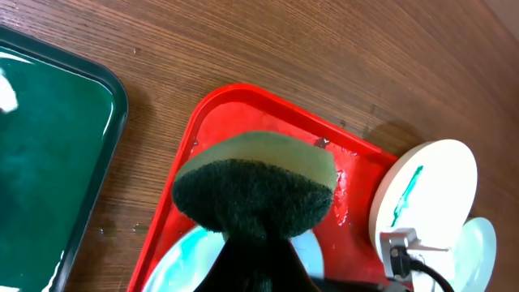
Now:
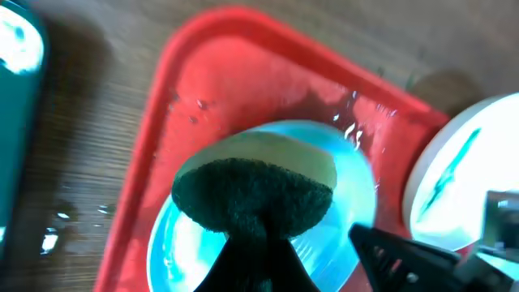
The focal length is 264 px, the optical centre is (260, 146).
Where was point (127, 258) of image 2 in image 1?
on the gripper
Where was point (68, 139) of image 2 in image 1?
[118, 172]
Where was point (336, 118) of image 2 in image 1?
hidden
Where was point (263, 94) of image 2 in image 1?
hidden
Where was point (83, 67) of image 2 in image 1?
[134, 122]
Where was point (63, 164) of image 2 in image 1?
[111, 191]
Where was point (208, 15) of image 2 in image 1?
[223, 89]
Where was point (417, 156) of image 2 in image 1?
[377, 188]
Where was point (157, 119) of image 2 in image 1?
[183, 158]
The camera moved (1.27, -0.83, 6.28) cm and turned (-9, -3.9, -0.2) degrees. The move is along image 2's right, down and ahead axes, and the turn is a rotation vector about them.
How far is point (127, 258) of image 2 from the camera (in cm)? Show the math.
Same point in image 1: it moves with the camera, so can't triangulate
Depth by eye ~ 7.6 cm
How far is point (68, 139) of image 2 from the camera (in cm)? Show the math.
Same point in image 1: (118, 172)
Lens distortion: small
Corrected for the turn = (118, 172) rotated by (9, 3.9, 0.2) degrees = (141, 130)
Shift in x = 141 - 68 = 73 px
Pixels from centre = 141 - 260 = -119 px
Depth = (focal length * move right - pixels from centre * move ahead) / shift = (264 * 1.27 - (-119) * 6.28) / 73 = (335.28 - (-747.32)) / 73 = 1082.6 / 73 = 14.8 cm
